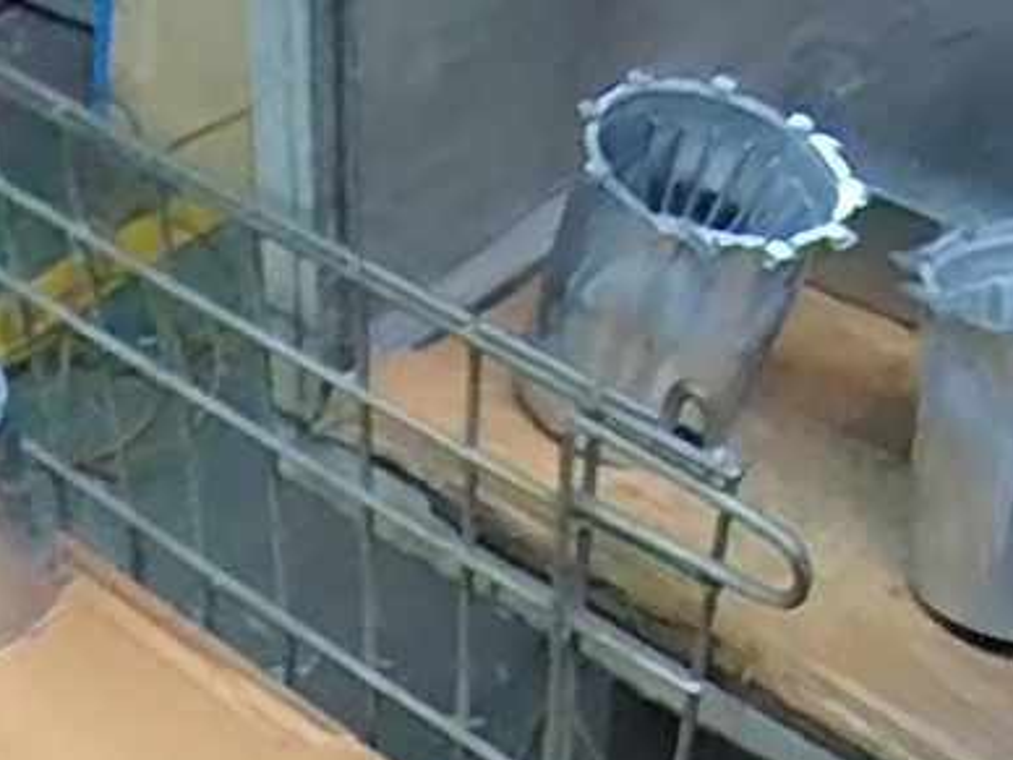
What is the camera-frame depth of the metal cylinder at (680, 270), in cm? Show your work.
Opposite edges: (753, 97), (613, 389)
Real size across the view ≈ 11.9 cm
Apparent size = √((753 - 613)² + (389 - 97)²) = 324 px
Focal length ≈ 1610 px
Distance from the camera = focal length · real size / apparent size = 1610 · 11.9 / 324 = 59.1 cm
